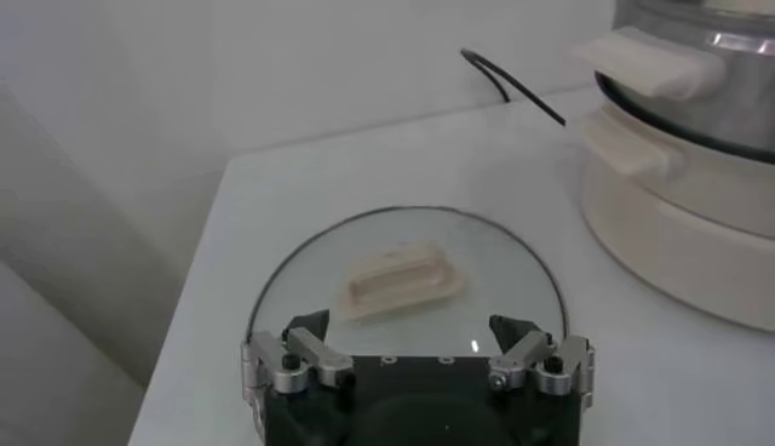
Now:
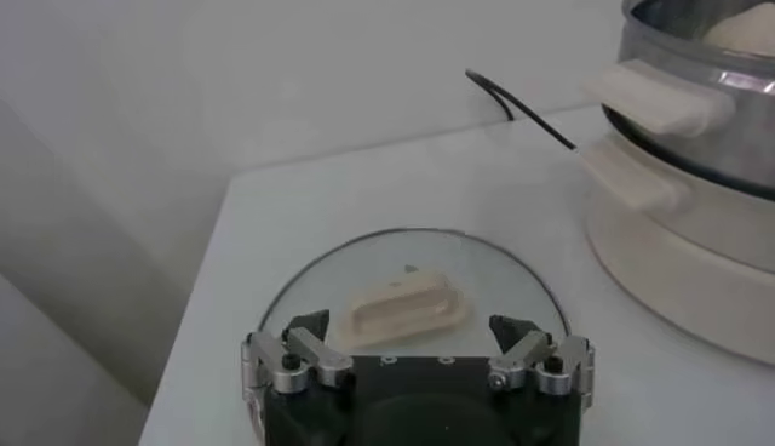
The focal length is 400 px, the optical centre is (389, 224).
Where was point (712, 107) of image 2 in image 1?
[702, 69]
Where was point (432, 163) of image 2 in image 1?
[428, 143]
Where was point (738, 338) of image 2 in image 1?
[728, 304]
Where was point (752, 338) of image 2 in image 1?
[742, 304]
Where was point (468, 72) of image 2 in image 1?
[462, 50]
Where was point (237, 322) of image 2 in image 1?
[235, 302]
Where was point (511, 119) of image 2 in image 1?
[508, 100]
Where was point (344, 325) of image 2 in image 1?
[341, 298]
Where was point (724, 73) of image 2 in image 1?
[718, 35]
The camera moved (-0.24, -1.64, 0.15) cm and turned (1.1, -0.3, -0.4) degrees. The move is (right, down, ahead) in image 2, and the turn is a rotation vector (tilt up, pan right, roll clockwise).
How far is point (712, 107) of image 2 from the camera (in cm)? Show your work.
Same point in image 1: (702, 69)
Lens distortion: small
With the camera's turn undone = (702, 69) rotated by (-1.1, 0.3, 0.4) degrees = (704, 79)
Disparity in y = 79 - 107 = -28 px
Pixels from centre = 79 - 224 = -145 px
Depth = (focal length * move down - pixels from centre * move ahead) / disparity = (400 * (-1.64) - (-145) * 0.15) / (-28) = (-656 - (-21.75)) / (-28) = -634.25 / (-28) = 22.7 cm
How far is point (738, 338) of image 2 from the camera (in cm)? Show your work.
Same point in image 1: (728, 304)
Lens distortion: small
With the camera's turn undone = (728, 304) rotated by (-1.1, 0.3, 0.4) degrees = (732, 315)
Disparity in y = 315 - 338 = -23 px
Pixels from centre = 315 - 224 = 91 px
Depth = (focal length * move down - pixels from centre * move ahead) / disparity = (400 * (-1.64) - 91 * 0.15) / (-23) = (-656 - 13.65) / (-23) = -669.65 / (-23) = 29.1 cm
